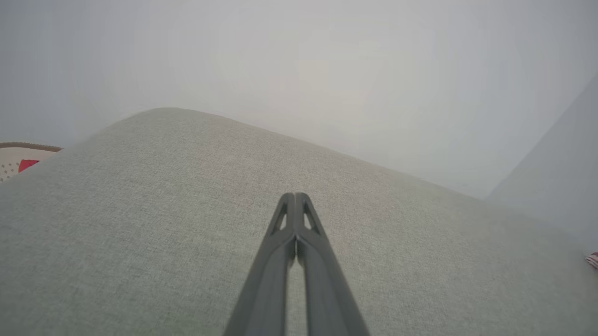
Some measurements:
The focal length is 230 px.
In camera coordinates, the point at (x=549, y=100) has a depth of 581 mm.
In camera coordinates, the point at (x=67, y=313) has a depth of 147 mm.
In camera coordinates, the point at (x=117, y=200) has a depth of 224 mm.
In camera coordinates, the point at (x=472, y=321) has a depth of 213 mm.
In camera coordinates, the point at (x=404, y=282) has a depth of 229 mm.
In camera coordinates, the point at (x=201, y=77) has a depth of 613 mm.
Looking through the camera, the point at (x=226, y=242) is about 216 mm away.
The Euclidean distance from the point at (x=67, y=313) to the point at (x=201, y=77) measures 580 mm.
